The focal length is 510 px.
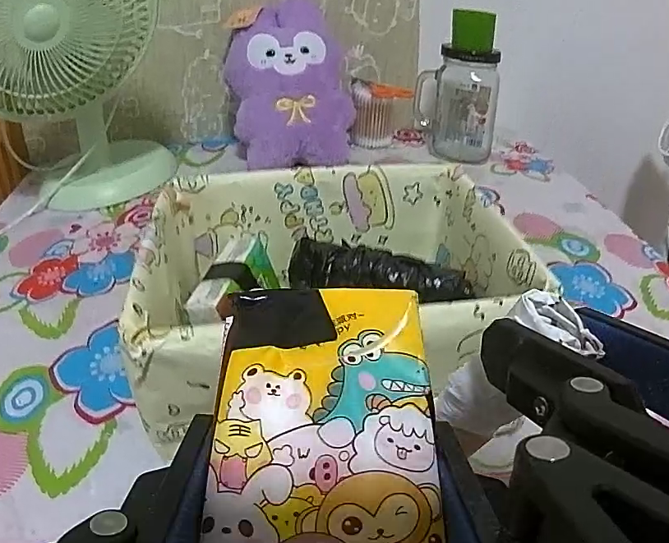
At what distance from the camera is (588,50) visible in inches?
26.34

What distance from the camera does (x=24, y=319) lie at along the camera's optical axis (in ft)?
1.101

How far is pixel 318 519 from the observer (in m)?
0.088

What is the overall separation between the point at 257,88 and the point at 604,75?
22.01 inches

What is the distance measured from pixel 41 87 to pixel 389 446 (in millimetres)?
449

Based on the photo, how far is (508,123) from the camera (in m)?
0.721

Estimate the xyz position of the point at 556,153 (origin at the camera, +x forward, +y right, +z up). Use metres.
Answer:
(0.761, 0.365, 0.197)

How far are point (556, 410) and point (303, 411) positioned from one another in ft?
0.167

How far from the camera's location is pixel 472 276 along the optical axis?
0.293 metres

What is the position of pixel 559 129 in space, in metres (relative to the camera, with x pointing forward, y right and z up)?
(0.737, 0.362, 0.232)

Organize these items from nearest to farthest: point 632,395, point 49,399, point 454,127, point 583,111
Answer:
point 632,395 < point 49,399 < point 454,127 < point 583,111

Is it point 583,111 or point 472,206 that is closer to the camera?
point 472,206

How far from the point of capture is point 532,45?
2.158 feet

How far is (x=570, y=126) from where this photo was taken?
0.739 meters

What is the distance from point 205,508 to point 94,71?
434 mm

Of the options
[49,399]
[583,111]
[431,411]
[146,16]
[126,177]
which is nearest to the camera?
[431,411]

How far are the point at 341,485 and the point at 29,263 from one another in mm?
427

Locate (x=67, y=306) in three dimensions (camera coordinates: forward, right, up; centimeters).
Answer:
(35.2, -20.6, -2.5)

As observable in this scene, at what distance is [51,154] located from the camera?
62.2cm

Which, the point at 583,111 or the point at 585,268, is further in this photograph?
the point at 583,111

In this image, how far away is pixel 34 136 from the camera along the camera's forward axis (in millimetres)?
604

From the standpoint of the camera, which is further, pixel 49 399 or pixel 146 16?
pixel 146 16

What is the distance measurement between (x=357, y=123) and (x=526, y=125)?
0.294 metres
